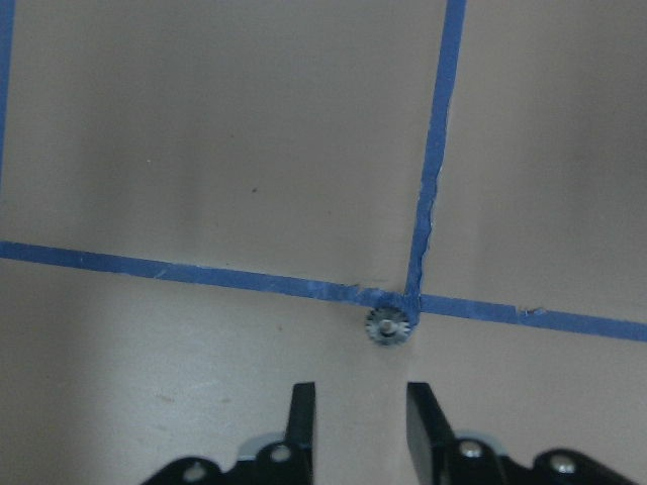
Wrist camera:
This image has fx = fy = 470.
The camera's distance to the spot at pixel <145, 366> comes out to 27cm.
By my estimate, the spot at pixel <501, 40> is 25cm from the camera.
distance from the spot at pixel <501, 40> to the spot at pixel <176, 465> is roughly 24cm
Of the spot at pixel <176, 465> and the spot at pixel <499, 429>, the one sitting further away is the spot at pixel <499, 429>.
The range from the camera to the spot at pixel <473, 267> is 25cm.
